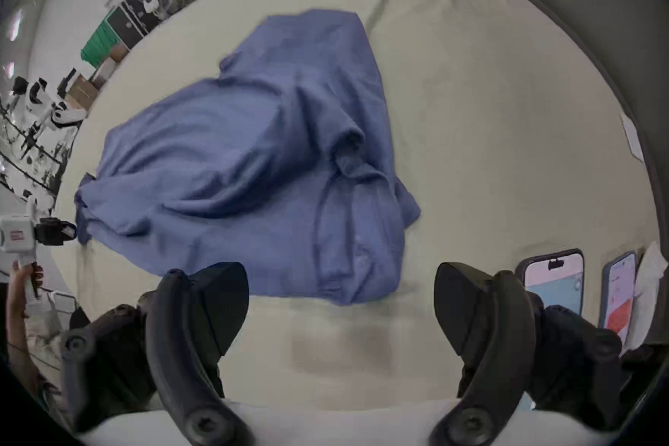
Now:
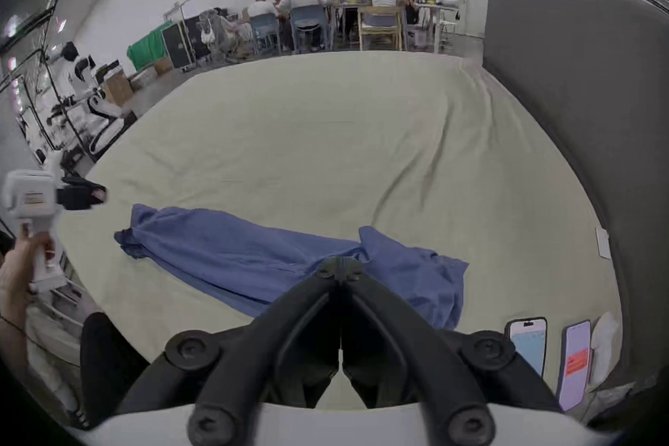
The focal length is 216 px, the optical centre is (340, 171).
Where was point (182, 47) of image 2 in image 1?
[131, 26]
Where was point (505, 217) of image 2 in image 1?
[492, 79]
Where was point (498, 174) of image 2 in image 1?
[471, 30]
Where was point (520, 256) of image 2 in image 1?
[528, 137]
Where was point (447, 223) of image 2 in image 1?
[391, 90]
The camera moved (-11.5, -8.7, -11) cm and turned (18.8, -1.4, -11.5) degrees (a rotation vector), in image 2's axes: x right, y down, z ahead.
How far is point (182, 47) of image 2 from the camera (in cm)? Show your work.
Same point in image 1: (131, 26)
Lens distortion: too large to triangulate
Estimated depth: about 364.6 cm
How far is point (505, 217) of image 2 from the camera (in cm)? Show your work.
Same point in image 1: (492, 79)
Lens distortion: too large to triangulate
Estimated depth: about 31.7 cm
